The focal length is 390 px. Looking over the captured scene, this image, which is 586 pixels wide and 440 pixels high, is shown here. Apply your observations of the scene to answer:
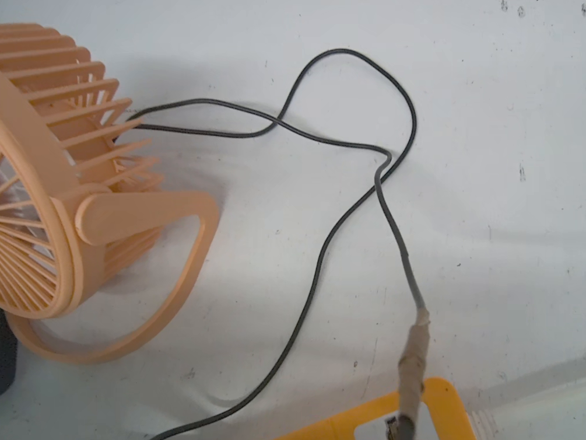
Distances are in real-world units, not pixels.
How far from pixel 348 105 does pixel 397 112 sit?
0.108 feet

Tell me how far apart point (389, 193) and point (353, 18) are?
0.139 meters

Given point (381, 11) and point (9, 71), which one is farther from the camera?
point (381, 11)

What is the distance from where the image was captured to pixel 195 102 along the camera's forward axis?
0.297 meters

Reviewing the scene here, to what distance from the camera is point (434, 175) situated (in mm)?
229

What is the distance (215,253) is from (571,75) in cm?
24.2

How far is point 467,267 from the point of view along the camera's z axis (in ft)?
0.671

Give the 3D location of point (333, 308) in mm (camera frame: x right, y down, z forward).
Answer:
(24, 46, 215)

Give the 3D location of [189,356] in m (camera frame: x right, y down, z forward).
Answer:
(-0.058, 0.073, 0.226)

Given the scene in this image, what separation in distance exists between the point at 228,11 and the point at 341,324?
0.834ft

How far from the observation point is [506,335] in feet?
0.614

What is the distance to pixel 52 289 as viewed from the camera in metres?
0.191

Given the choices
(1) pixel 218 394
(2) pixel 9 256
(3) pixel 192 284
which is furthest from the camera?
(3) pixel 192 284

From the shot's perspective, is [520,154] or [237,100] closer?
[520,154]

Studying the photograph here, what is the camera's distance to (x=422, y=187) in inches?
8.98

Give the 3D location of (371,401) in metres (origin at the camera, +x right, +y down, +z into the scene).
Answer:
(0.039, 0.082, 0.184)

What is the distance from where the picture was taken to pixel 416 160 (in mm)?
236

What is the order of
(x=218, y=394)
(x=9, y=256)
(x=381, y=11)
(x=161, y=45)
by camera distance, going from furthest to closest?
(x=161, y=45), (x=381, y=11), (x=218, y=394), (x=9, y=256)

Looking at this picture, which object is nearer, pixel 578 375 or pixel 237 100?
pixel 578 375

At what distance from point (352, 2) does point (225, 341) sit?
0.809 ft

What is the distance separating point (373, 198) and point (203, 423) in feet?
0.494

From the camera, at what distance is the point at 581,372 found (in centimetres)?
17.3

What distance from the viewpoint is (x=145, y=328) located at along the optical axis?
9.04 inches
